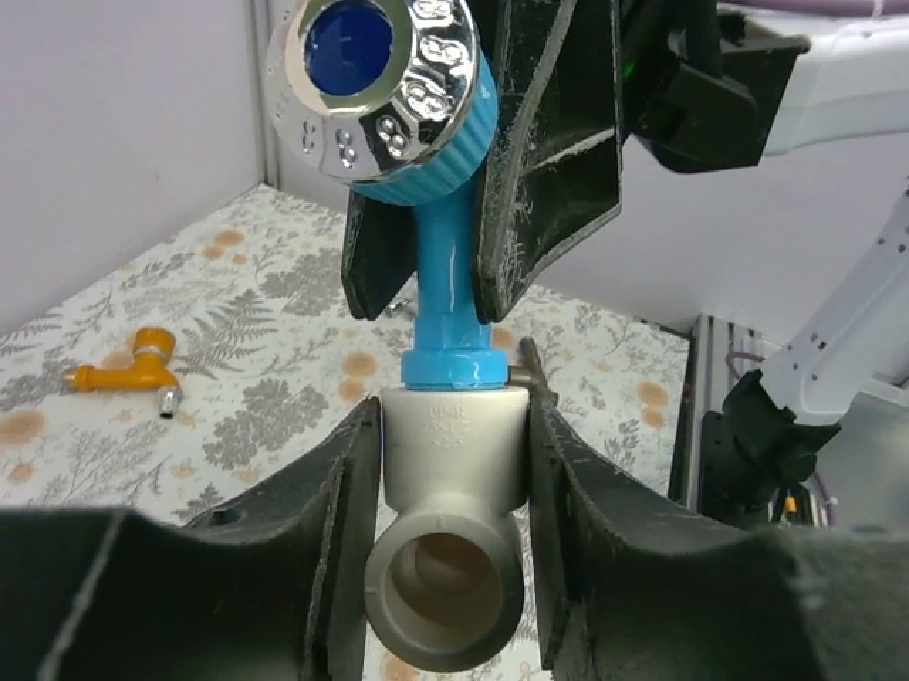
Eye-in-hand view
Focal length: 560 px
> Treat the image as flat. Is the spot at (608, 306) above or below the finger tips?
above
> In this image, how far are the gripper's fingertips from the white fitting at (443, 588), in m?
approx 0.045 m
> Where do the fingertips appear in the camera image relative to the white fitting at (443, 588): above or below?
above
